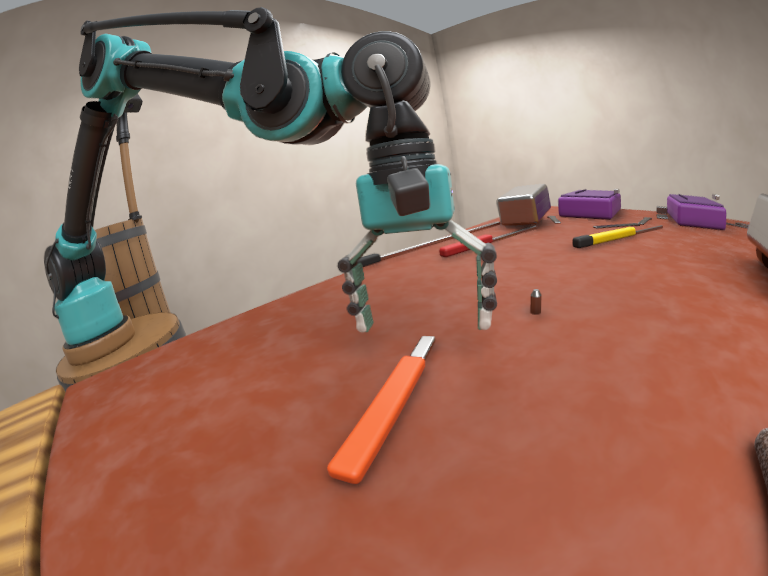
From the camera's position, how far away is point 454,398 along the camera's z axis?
0.273 m

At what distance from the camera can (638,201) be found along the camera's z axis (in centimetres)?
202.5

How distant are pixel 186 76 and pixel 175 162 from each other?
5.101 ft

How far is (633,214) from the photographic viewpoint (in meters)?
1.040

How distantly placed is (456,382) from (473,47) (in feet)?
11.196

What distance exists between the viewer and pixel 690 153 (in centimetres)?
155.2

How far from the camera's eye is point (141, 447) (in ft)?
0.761

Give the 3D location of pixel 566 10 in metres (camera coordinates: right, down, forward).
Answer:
(1.574, -2.394, 1.747)

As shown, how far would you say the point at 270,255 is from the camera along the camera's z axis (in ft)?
6.438

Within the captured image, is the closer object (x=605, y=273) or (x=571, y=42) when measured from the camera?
(x=605, y=273)

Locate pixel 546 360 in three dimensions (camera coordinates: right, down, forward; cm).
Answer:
(16.6, 7.4, 29.8)

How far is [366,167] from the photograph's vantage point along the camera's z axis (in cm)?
241.3

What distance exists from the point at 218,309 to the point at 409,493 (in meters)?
1.864

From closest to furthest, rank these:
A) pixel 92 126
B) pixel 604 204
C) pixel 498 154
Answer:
1. pixel 92 126
2. pixel 604 204
3. pixel 498 154

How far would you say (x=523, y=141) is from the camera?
2.587 meters

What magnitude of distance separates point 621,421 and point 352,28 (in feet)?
9.735

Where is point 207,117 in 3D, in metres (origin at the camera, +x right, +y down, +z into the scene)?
(-1.027, -0.992, 1.515)

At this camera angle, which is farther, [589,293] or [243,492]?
[589,293]

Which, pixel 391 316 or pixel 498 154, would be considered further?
pixel 498 154

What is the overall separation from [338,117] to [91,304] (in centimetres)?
64.1

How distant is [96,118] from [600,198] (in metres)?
1.409

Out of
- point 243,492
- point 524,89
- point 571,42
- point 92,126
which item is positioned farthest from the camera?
point 524,89

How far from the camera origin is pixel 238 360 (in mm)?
397
